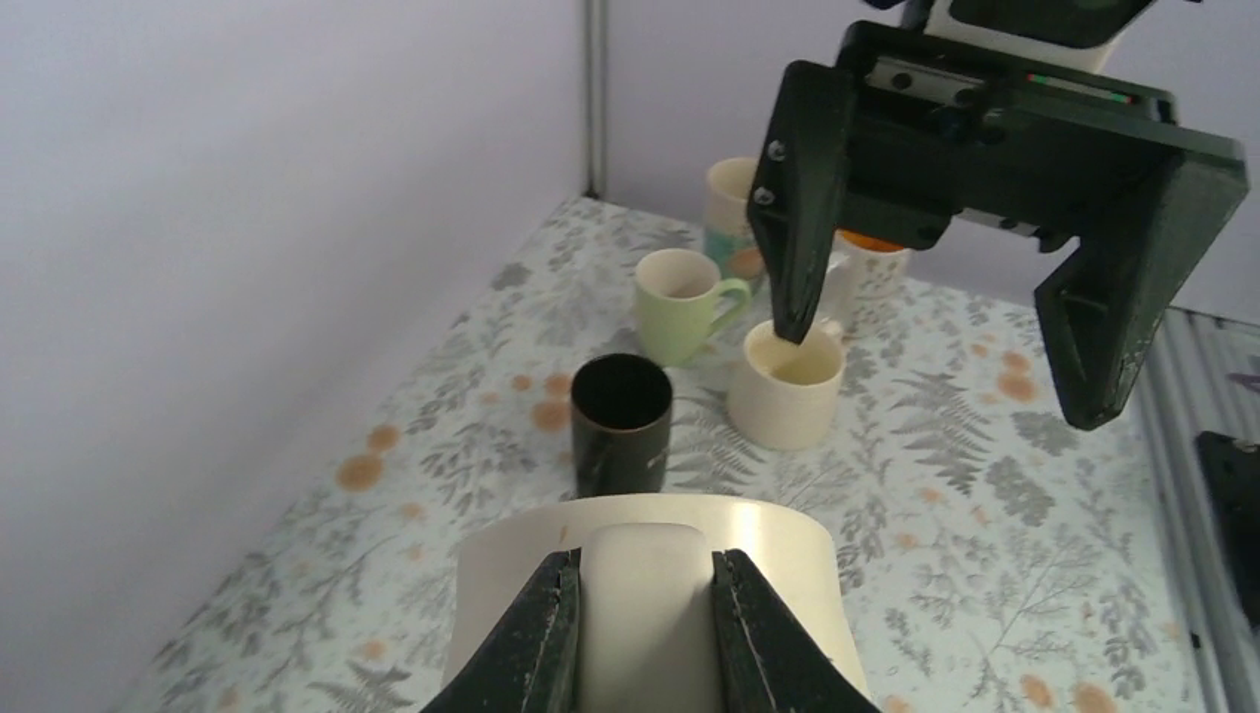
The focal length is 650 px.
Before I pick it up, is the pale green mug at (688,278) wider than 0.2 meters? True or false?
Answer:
False.
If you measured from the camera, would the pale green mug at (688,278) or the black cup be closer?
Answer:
black cup
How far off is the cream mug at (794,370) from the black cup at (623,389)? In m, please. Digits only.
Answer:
0.175
